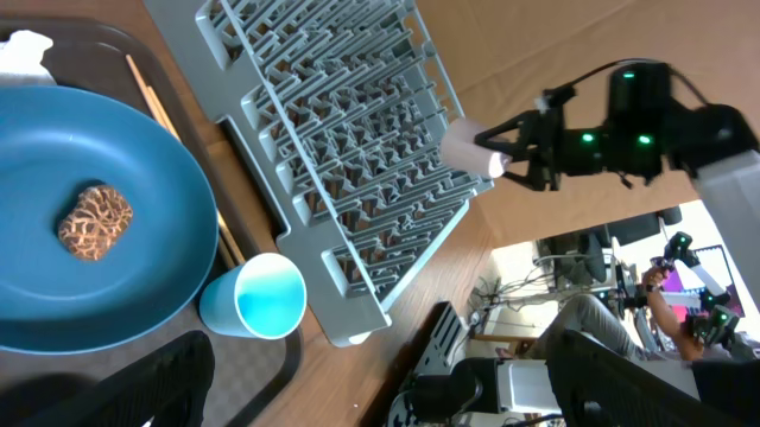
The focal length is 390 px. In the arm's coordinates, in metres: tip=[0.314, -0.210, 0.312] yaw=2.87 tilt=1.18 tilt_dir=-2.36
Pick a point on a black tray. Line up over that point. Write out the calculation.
Black tray: at (86, 63)
Spot straight below the gripper: (44, 387)
Gap right in the image ≈ -0.062 m, after correcting for the viewing angle (in raw pixels, the point is right of the landing spot)
Gap up in the image ≈ 0.269 m
Image right, in the arm's axes = (cos(yaw), sin(yaw)) = (cos(2.87), sin(2.87)) = (-0.963, 0.268)
Image up, in the arm's axes = (-sin(yaw), cos(yaw)) = (-0.268, -0.963)
Move = gap right * image right + gap up * image up = -0.062 * (-0.963, 0.268) + 0.269 * (-0.268, -0.963) = (-0.012, -0.276) m
Goal = tip + move = (0.314, -0.210) + (-0.012, -0.276) = (0.302, -0.486) m
Distance to move = sqrt((-0.012)^2 + (-0.276)^2) = 0.276 m
Lined up before the move (within 0.02 m)? 0.276 >= 0.02, so no
